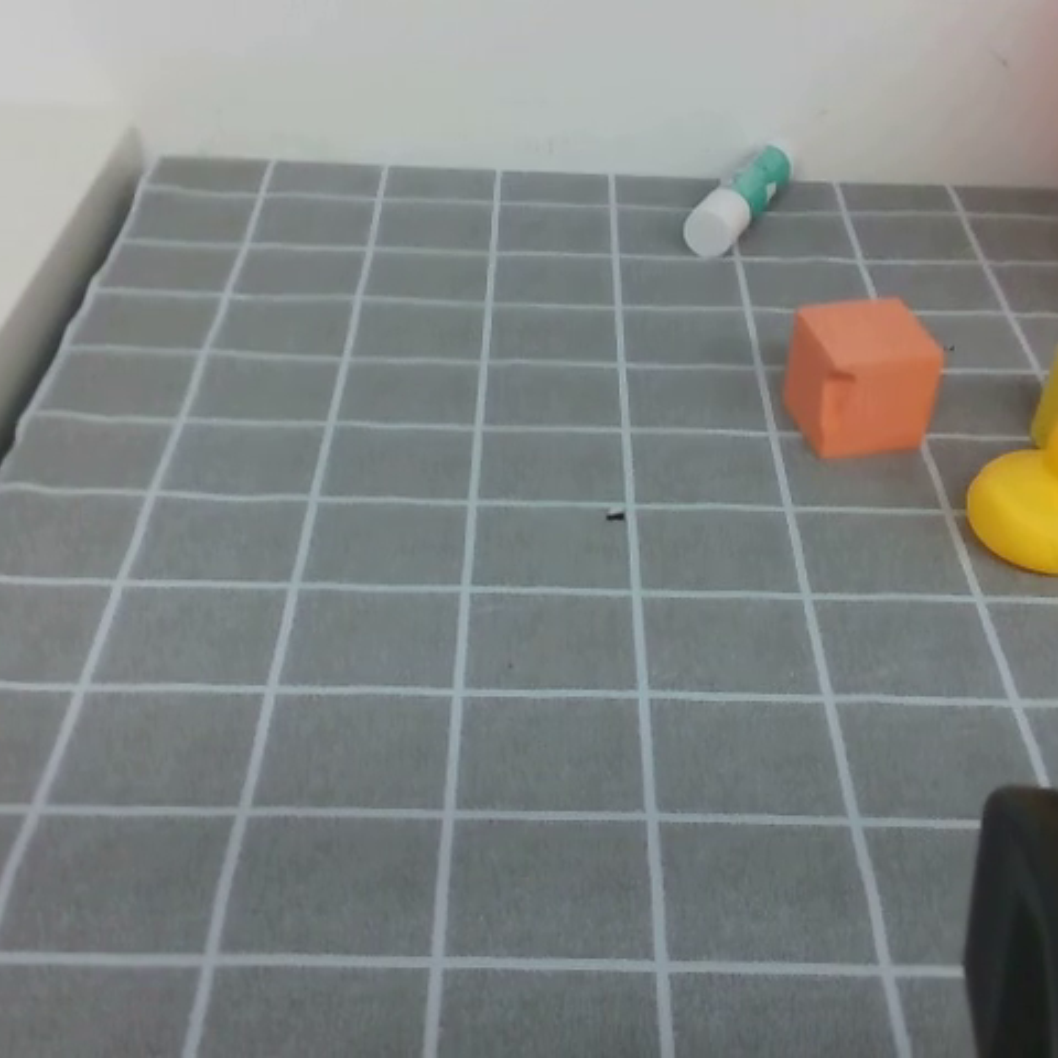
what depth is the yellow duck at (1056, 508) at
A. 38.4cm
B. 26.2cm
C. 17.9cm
A. 38.4cm
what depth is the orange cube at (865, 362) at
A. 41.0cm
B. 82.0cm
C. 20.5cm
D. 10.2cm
A. 41.0cm
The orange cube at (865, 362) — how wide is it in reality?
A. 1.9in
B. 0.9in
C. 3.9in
A. 1.9in
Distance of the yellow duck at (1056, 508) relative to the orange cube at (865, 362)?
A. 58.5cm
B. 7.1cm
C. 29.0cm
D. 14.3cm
B. 7.1cm
